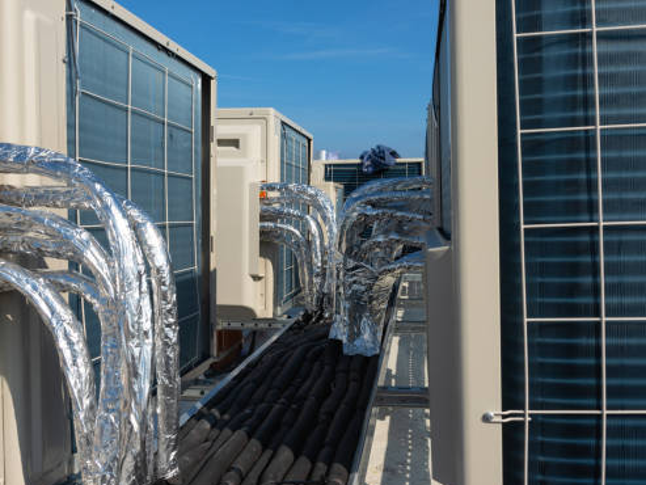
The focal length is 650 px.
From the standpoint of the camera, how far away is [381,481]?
407 centimetres

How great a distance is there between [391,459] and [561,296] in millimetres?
3297

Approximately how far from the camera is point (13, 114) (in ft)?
6.93

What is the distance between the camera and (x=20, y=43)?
6.95 ft

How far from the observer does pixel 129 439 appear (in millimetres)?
1868

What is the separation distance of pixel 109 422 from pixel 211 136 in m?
2.72

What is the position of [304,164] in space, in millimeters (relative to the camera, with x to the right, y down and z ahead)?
(-260, -1098, 9128)

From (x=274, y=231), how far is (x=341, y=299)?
2.22 meters

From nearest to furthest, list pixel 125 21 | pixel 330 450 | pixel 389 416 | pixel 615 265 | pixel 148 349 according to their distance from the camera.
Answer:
pixel 615 265 < pixel 148 349 < pixel 330 450 < pixel 125 21 < pixel 389 416

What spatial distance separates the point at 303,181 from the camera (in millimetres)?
9119

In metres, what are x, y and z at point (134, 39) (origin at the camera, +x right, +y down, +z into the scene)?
(-0.93, -1.00, 3.17)

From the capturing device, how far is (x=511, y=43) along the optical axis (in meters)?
1.44

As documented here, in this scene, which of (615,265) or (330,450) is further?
(330,450)

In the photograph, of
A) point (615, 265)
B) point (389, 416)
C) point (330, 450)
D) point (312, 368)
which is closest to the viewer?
point (615, 265)

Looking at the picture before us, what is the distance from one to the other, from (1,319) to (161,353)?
1.74 ft

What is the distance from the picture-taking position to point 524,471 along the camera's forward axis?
1.44m

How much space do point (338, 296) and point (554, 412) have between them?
2846mm

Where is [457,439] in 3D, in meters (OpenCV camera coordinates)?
(0.31, 0.46, 1.51)

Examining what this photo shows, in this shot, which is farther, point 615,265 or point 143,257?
point 143,257

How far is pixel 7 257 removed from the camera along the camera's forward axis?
2.10 m

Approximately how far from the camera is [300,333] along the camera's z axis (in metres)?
5.04

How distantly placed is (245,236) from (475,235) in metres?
3.95

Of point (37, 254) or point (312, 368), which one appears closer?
point (37, 254)
